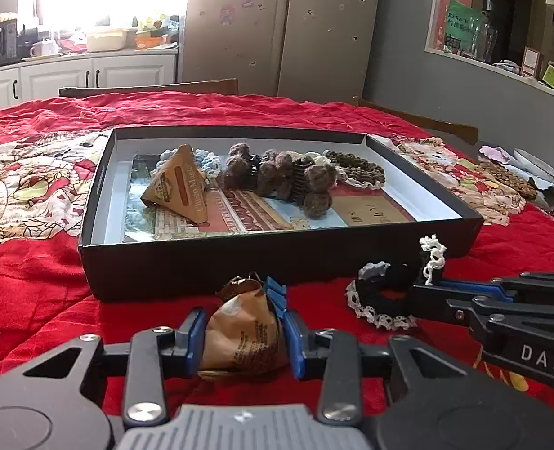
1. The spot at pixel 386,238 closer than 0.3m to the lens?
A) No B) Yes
B
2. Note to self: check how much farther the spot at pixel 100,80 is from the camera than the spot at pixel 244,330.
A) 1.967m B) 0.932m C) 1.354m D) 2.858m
C
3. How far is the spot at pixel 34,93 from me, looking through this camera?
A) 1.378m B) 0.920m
A
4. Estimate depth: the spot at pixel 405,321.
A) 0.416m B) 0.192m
B
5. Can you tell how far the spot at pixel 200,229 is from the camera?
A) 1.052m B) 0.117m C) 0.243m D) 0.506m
C
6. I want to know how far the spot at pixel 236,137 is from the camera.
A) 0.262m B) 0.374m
B
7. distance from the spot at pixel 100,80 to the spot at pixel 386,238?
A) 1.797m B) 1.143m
A
